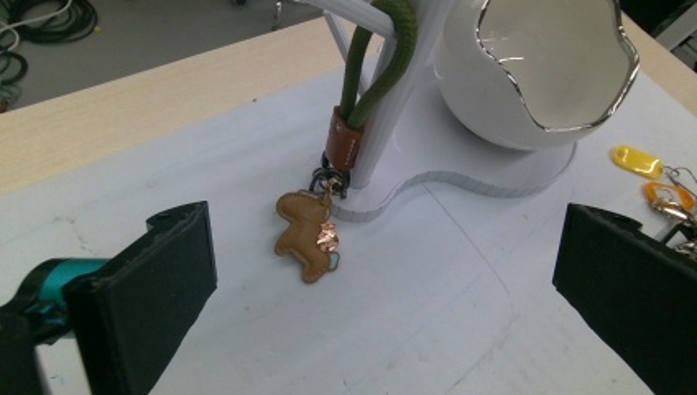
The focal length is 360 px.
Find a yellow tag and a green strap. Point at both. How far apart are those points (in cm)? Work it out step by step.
Yellow tag: pixel (635, 160), depth ~ 32.3 cm
Green strap: pixel (401, 61), depth ~ 14.1 cm
Gap across the image ~ 24.2 cm
Depth gap = 32.3 - 14.1 = 18.2 cm
Total distance = sqrt(gap across the image**2 + depth gap**2) = sqrt(24.2**2 + 18.2**2) = 30.3 cm
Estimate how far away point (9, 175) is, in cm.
23.6
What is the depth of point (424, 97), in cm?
29.3
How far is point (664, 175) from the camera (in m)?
0.326
